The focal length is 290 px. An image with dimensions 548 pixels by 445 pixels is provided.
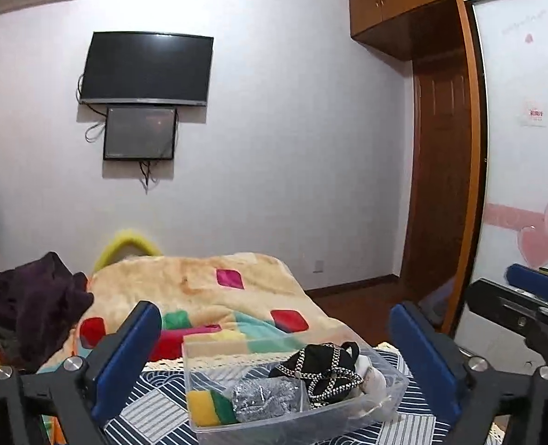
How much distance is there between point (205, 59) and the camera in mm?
1380

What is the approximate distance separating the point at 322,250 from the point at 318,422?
1.82 meters

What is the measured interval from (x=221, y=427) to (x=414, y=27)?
2.23 m

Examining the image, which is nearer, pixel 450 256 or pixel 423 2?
pixel 423 2

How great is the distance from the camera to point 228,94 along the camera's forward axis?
1.54m

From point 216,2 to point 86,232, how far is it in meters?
1.59

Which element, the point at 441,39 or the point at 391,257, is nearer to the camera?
the point at 441,39

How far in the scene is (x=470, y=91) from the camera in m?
1.04

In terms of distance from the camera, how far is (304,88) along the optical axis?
5.716ft

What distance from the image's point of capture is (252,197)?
68.20 inches

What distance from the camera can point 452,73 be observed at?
168.4cm

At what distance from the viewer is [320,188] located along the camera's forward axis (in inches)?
75.95

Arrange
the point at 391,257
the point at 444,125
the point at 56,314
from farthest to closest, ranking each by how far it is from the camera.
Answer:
the point at 391,257, the point at 444,125, the point at 56,314

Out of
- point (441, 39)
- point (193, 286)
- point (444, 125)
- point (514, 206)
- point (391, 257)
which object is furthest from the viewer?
point (391, 257)

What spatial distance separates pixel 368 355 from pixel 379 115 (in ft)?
6.95

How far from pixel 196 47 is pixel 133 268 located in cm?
124.3

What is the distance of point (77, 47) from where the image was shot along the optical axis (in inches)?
43.16

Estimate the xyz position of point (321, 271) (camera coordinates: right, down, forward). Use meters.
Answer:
(0.352, 0.366, 2.076)

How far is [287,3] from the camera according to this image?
1561mm

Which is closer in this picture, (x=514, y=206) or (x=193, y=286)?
(x=193, y=286)

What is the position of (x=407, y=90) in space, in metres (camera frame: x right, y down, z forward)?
(1.173, -1.168, 2.130)

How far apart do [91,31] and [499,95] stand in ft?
7.17

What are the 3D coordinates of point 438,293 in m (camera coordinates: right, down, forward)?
(1.094, 0.470, 1.635)
